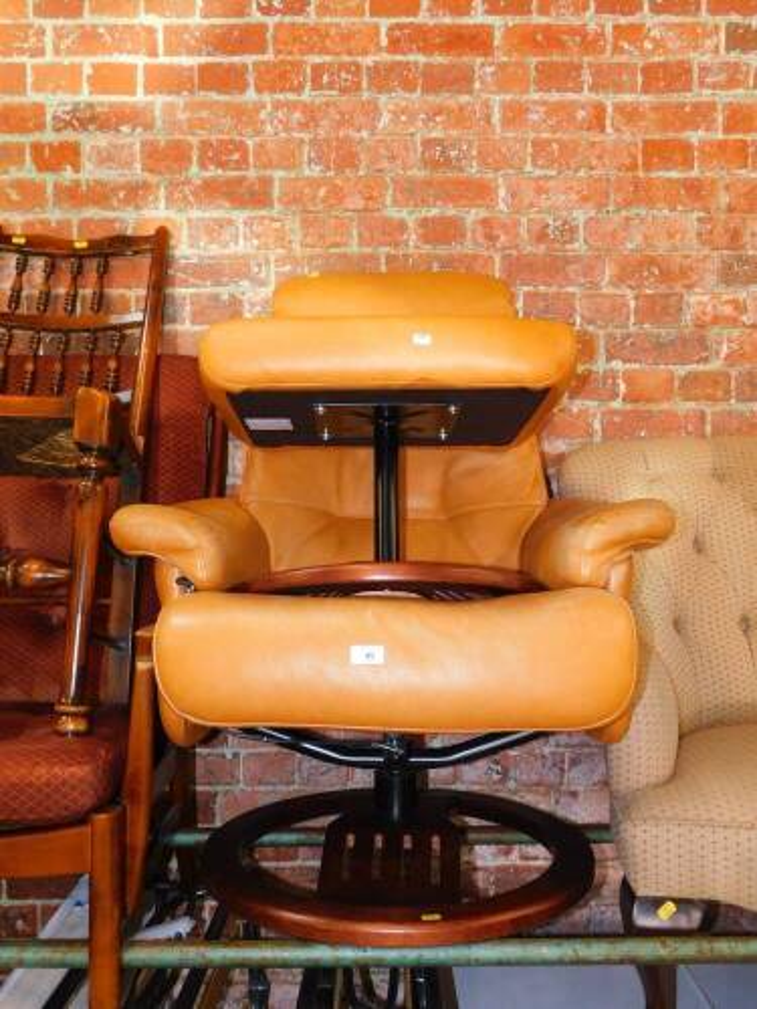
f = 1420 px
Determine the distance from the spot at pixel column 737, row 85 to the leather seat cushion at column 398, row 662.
The direct distance between the spot at pixel column 737, row 85 and the leather seat cushion at column 398, row 662 works out to 4.9 feet.

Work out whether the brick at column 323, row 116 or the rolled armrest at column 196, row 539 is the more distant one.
In this photo, of the brick at column 323, row 116 and the rolled armrest at column 196, row 539, the more distant one is the brick.

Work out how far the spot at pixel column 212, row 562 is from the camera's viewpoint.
From where the picture was taken, the spot at pixel column 212, row 562 is about 6.3 feet away.

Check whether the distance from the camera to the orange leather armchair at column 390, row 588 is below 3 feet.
no

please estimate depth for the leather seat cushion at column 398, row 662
The leather seat cushion at column 398, row 662 sits 5.7 feet from the camera.

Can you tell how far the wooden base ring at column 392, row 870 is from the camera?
The z-distance from the camera to the wooden base ring at column 392, row 870 is 6.3 feet.

